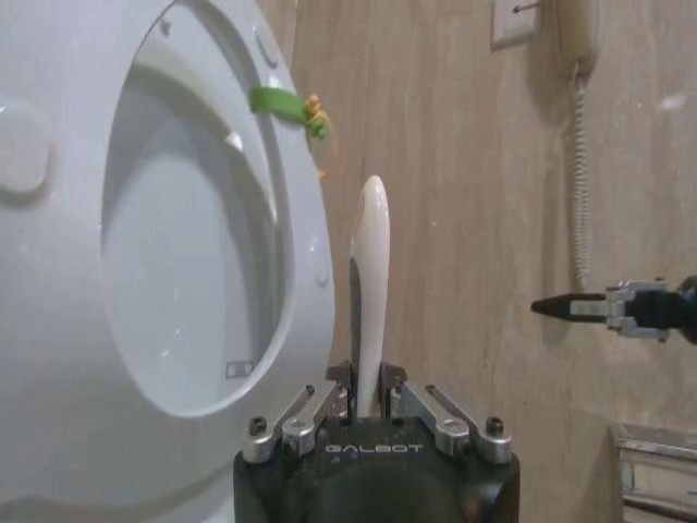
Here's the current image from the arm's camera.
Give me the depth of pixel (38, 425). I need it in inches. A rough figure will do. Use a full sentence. In this image, the depth of pixel (38, 425) is roughly 9 inches.
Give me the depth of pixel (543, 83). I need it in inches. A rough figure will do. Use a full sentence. In this image, the depth of pixel (543, 83) is roughly 27 inches.
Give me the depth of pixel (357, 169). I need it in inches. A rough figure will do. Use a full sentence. In this image, the depth of pixel (357, 169) is roughly 33 inches.
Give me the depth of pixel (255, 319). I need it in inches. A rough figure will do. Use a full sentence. In this image, the depth of pixel (255, 319) is roughly 19 inches.
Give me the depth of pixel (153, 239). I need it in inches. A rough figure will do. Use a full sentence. In this image, the depth of pixel (153, 239) is roughly 15 inches.
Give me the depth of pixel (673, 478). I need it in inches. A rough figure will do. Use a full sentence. In this image, the depth of pixel (673, 478) is roughly 19 inches.
